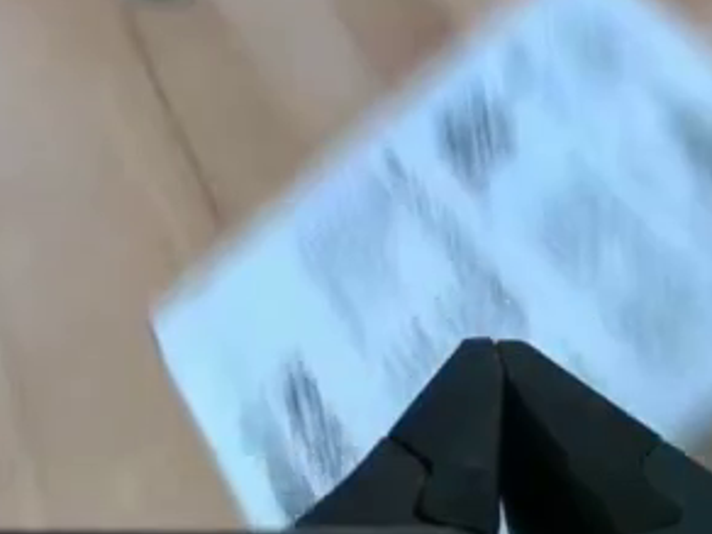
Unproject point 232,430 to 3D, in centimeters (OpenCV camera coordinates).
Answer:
(-2.2, 2.9, 14.5)

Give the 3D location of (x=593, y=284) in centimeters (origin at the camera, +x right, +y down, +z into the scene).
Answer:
(4.1, 0.3, 13.4)

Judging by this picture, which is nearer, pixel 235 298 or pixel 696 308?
pixel 696 308

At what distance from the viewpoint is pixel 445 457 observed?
0.234 ft

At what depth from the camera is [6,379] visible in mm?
205

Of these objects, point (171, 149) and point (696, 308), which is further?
point (171, 149)

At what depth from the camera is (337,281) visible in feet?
0.50

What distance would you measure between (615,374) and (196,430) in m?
0.09

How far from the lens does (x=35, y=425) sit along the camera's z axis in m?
0.20

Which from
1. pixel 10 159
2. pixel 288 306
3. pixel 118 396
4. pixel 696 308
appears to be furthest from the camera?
pixel 10 159

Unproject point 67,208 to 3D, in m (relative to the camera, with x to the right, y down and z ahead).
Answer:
(-0.077, -0.016, 0.217)

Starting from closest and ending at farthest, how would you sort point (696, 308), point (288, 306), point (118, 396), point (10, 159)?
1. point (696, 308)
2. point (288, 306)
3. point (118, 396)
4. point (10, 159)

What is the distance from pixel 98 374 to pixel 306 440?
75mm

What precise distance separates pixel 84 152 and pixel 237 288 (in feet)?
0.28

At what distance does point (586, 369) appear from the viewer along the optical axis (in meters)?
0.13

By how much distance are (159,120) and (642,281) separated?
137mm

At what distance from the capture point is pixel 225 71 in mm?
209

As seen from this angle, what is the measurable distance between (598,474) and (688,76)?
0.324 feet

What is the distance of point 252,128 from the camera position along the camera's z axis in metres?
0.20

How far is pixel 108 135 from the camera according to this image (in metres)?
0.22

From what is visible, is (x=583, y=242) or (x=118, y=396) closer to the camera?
(x=583, y=242)

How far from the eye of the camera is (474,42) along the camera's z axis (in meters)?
0.18

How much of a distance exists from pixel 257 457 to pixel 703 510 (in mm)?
94
